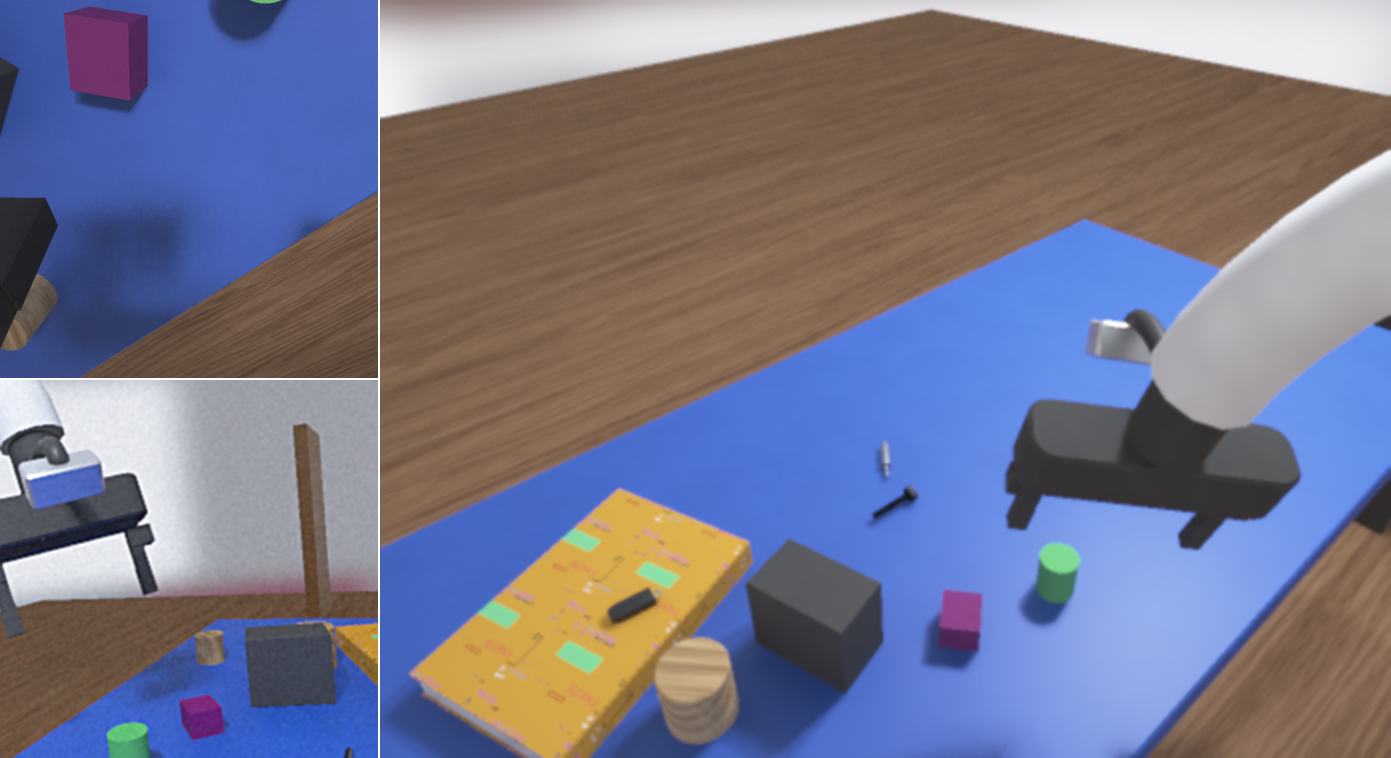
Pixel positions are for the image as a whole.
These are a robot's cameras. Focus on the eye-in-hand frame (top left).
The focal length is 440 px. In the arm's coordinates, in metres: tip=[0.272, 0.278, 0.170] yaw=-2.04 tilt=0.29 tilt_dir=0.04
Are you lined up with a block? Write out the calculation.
Block: at (106, 52)
Where the gripper would land: (293, 79)
Gap right in the picture: about -0.081 m
Gap up in the picture: about 0.014 m
Picture right, in the arm's axes = (cos(yaw), sin(yaw)) = (cos(-2.04), sin(-2.04)) = (-0.452, -0.892)
Picture up, in the arm's axes = (-sin(yaw), cos(yaw)) = (0.892, -0.452)
Move = gap right * picture right + gap up * picture up = -0.081 * (-0.452, -0.892) + 0.014 * (0.892, -0.452) = (0.049, 0.066) m
Target = tip + move = (0.272, 0.278) + (0.049, 0.066) = (0.321, 0.344) m
Length of the move = sqrt(0.049^2 + 0.066^2) = 0.082 m
Lined up (within 0.02 m)? 0.082 >= 0.02, so no
